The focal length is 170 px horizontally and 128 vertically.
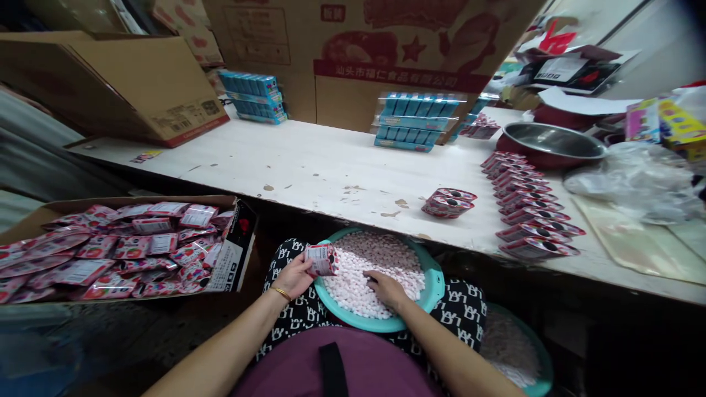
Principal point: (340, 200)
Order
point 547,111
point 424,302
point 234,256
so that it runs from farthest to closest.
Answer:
point 547,111 → point 234,256 → point 424,302

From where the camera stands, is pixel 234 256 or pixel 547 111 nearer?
pixel 234 256

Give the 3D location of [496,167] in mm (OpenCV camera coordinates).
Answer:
(484, -135, 541)

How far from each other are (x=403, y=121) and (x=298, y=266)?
2.140 feet

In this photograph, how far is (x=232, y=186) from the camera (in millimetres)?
509

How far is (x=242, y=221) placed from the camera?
50.1 cm

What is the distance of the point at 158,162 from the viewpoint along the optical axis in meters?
0.580

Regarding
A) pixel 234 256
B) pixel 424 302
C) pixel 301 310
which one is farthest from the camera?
pixel 234 256

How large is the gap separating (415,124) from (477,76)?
208mm

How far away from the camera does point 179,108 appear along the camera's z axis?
608mm

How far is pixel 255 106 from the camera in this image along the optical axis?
0.743m

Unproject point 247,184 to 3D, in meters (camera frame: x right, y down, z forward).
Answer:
(-0.275, -0.060, 0.515)

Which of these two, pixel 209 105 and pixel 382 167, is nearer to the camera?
pixel 382 167

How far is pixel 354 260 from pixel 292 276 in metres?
0.197

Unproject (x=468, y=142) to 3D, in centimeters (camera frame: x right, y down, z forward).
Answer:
(53.8, -32.2, 73.7)

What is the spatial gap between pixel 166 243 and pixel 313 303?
17.40 inches

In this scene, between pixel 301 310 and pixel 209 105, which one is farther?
pixel 209 105

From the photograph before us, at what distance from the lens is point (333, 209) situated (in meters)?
0.452

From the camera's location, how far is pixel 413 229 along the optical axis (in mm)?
415

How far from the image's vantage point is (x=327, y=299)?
39.6 centimetres

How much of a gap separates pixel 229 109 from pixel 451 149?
1.083 metres

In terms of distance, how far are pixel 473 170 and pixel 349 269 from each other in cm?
59.3

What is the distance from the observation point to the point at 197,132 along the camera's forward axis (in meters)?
0.705
